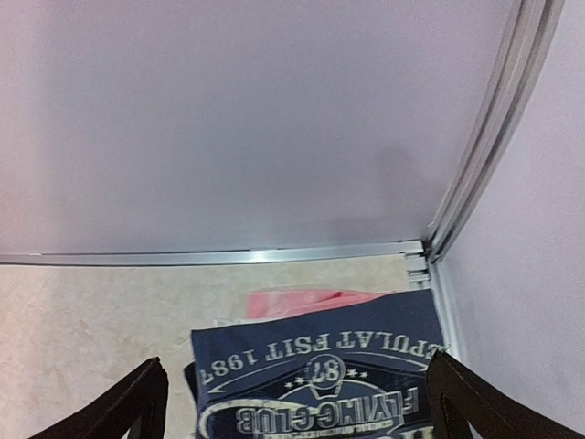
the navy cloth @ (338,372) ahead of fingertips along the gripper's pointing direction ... 12.2 centimeters
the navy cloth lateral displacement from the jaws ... 4.2 centimeters to the right
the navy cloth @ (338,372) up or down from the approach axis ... down
